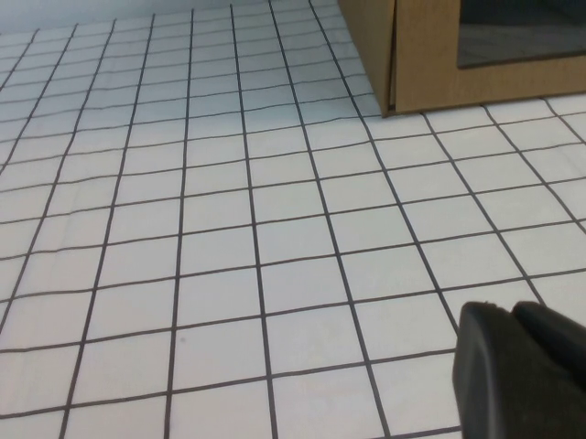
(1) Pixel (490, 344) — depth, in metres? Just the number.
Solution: 0.096
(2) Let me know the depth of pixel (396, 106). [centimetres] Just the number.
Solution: 39.3
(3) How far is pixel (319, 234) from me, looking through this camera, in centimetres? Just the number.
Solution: 30.7
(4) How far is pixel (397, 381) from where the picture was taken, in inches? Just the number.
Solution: 9.1
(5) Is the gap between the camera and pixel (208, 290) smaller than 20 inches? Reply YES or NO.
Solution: YES
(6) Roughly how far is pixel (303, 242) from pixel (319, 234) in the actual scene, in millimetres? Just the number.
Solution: 11
